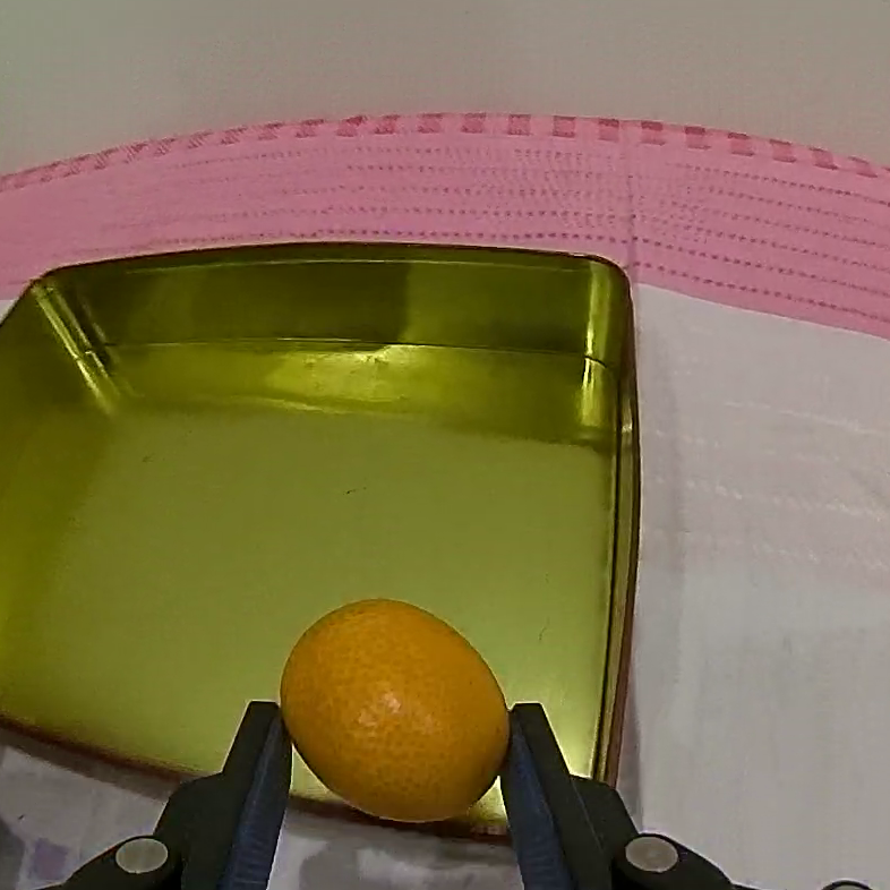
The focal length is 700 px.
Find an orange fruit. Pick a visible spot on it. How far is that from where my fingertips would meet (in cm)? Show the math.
Where the fingertips would meet: pixel (399, 736), depth ≈ 12.9 cm
Orange fruit: pixel (394, 707), depth ≈ 10.1 cm
Ahead = object depth - fingertip depth = 10.1 - 12.9 = -2.8 cm
Right of the fingertips ≈ -0.1 cm
Down from the fingertips ≈ -1.2 cm
Straight-line distance = sqrt(ahead^2 + right^2 + down^2) = sqrt((-2.8)^2 + (-0.1)^2 + (-1.2)^2) = 3.0 cm
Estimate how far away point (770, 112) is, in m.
0.298
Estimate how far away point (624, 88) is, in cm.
31.8
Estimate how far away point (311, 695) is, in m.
0.107
